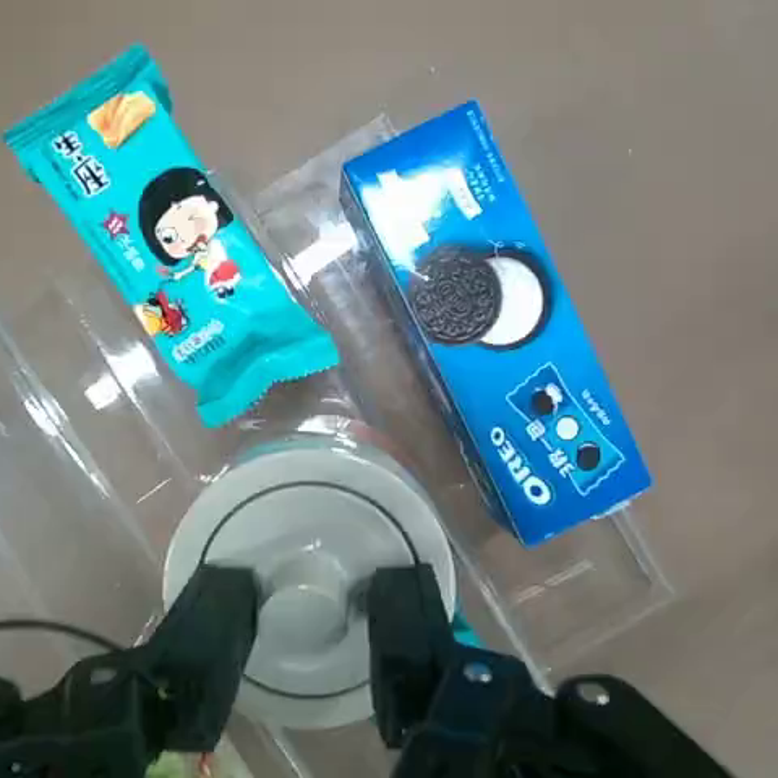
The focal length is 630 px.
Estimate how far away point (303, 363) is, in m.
0.227
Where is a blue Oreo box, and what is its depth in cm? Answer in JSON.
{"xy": [464, 268], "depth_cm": 25.1}
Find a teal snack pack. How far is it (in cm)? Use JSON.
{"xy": [107, 149], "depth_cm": 20.4}
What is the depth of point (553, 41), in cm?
32.9
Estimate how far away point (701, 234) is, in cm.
33.9
